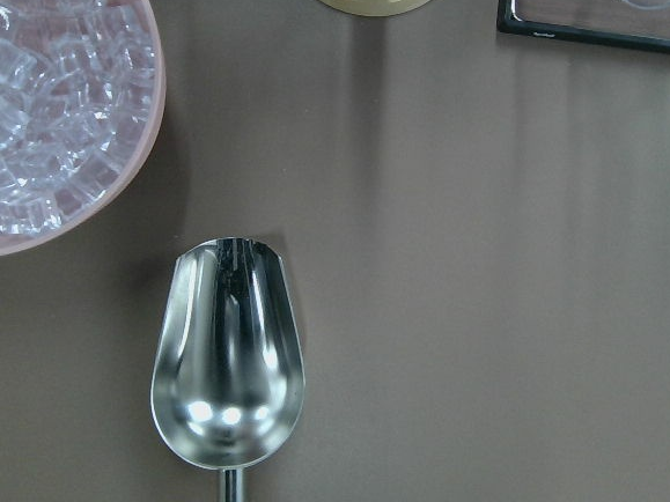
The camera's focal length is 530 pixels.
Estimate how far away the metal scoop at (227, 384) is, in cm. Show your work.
Physical span ~ 14.6 cm
Edges: (215, 468), (250, 241)
Span in pixels = sqrt((250 - 215)**2 + (468 - 241)**2) = 230 px
Distance = focal length * physical span / span in pixels = 530 * 14.6 / 230 = 33.6 cm
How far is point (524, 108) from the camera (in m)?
0.399
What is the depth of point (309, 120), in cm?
38.3
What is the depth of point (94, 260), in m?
0.370
